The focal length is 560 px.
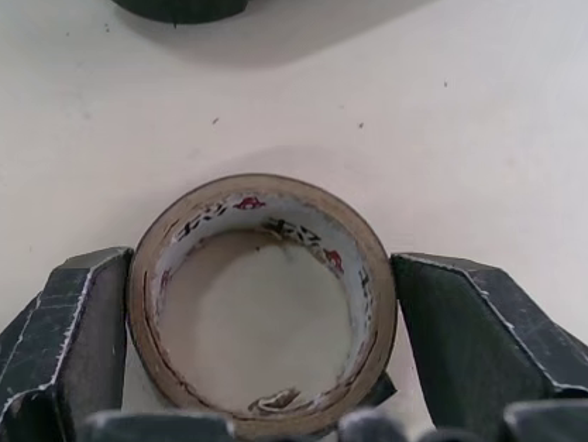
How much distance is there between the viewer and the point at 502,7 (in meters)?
0.167

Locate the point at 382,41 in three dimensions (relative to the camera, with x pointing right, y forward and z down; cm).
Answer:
(2.3, 15.3, -4.7)

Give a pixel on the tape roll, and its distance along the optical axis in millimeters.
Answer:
(265, 301), 113 millimeters

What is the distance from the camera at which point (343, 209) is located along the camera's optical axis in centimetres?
10.5

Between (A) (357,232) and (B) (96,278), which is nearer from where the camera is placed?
(B) (96,278)

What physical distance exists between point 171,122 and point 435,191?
0.209 feet

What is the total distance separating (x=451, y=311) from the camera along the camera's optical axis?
8.2 cm

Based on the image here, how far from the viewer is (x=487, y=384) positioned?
0.074 m

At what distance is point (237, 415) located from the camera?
89mm

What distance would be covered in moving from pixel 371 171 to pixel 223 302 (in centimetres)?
4.8

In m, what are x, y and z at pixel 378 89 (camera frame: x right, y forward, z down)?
(0.021, 0.145, -0.033)

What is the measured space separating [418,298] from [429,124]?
0.062 metres

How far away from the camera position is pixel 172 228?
10.0cm

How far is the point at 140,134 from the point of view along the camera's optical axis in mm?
128

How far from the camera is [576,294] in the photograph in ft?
0.426

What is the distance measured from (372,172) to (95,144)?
65 millimetres

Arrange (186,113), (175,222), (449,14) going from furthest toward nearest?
(449,14) → (186,113) → (175,222)

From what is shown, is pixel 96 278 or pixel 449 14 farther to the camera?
pixel 449 14
